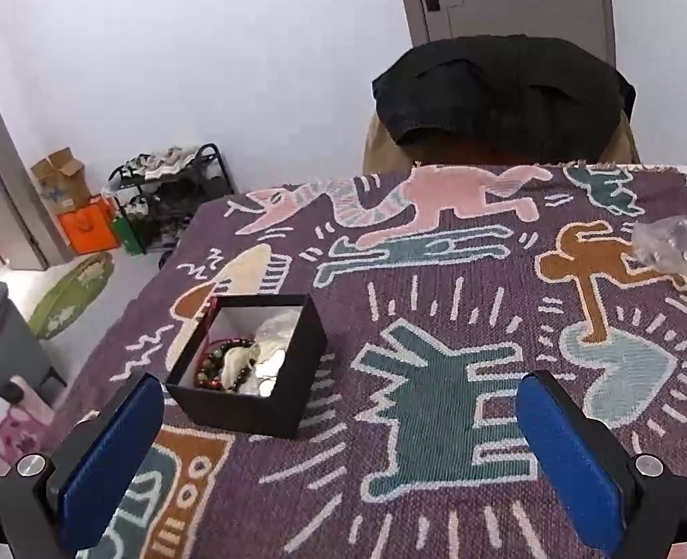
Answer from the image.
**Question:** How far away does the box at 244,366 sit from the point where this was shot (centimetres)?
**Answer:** 35.7 cm

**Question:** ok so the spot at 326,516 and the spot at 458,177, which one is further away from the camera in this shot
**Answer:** the spot at 458,177

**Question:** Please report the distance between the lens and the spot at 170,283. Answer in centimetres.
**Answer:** 54.5 cm

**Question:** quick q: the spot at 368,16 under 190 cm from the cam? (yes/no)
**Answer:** yes

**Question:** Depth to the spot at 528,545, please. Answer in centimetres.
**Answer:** 21.4 cm

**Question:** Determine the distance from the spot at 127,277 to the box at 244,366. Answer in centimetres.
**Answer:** 205.5 cm

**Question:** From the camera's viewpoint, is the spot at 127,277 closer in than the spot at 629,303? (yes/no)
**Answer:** no

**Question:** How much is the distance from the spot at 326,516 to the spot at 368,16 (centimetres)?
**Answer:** 172.8 cm

